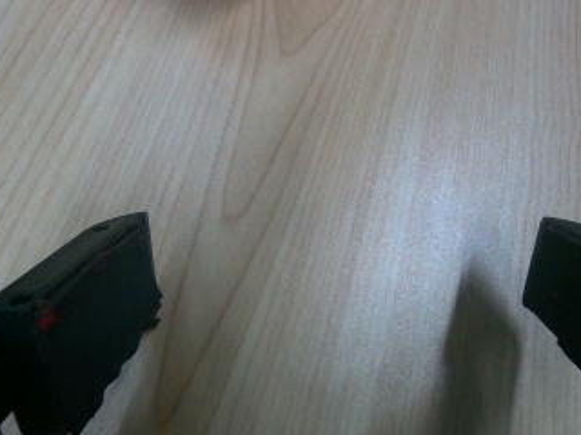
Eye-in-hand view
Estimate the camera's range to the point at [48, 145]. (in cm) 11.4 cm
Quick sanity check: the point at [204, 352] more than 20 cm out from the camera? No
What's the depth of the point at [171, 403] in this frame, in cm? 9.2 cm
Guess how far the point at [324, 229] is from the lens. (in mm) 107 mm
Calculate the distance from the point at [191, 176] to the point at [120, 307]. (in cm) 4.7 cm
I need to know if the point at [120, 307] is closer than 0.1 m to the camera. Yes
